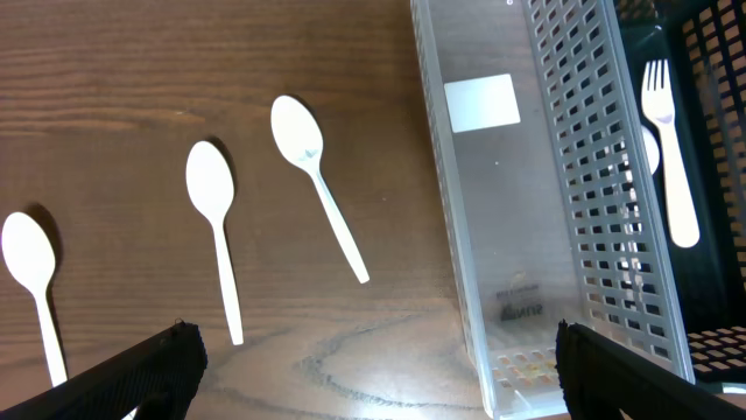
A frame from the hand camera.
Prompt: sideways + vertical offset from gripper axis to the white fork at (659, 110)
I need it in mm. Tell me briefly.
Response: Approximately 243 mm to the right and 8 mm up.

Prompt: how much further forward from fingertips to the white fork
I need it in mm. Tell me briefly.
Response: Approx. 257 mm.

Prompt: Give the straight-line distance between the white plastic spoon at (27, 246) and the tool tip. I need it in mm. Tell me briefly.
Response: 355 mm, roughly.

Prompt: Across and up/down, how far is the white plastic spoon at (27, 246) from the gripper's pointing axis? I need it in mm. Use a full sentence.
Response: Move the gripper 286 mm to the left and 90 mm down.

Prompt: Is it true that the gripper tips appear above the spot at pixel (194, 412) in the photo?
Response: Yes.

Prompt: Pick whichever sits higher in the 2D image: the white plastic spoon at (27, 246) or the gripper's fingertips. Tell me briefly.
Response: In the 2D image, the white plastic spoon at (27, 246) appears higher than the gripper's fingertips.

